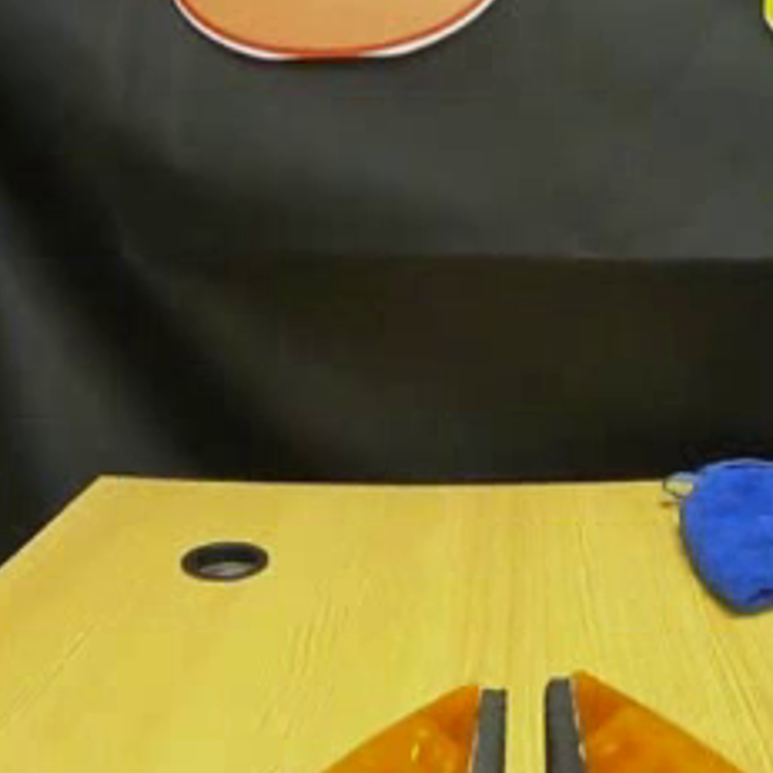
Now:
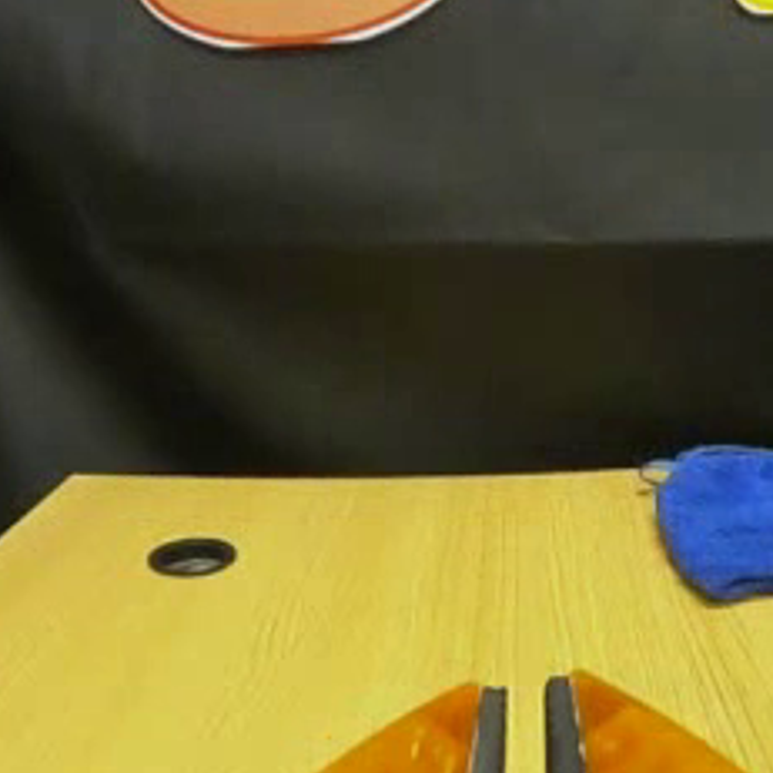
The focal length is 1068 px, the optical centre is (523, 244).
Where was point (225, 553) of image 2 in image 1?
[257, 558]
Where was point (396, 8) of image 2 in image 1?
[434, 23]
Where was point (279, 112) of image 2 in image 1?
[316, 123]
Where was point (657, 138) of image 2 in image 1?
[688, 158]
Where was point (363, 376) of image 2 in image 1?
[392, 385]
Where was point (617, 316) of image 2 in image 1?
[644, 331]
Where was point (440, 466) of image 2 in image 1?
[465, 475]
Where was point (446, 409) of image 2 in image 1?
[474, 419]
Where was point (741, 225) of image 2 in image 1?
[768, 245]
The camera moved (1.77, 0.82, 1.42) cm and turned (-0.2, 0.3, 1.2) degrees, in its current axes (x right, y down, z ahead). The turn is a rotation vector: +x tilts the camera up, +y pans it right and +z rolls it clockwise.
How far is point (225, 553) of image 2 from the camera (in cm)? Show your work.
Match in image 1: (257, 558)
Lens distortion: too large to triangulate
Depth by eye: about 59.1 cm
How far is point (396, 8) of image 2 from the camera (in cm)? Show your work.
Match in image 1: (434, 23)
Lens distortion: too large to triangulate
Depth by eye: about 71.3 cm
